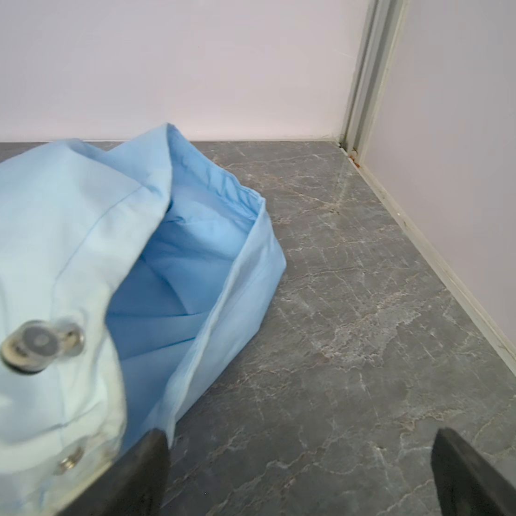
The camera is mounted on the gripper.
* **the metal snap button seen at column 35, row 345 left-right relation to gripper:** left
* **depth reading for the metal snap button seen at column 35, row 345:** 4.1 inches
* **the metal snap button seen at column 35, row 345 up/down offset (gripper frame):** 0.8 inches up
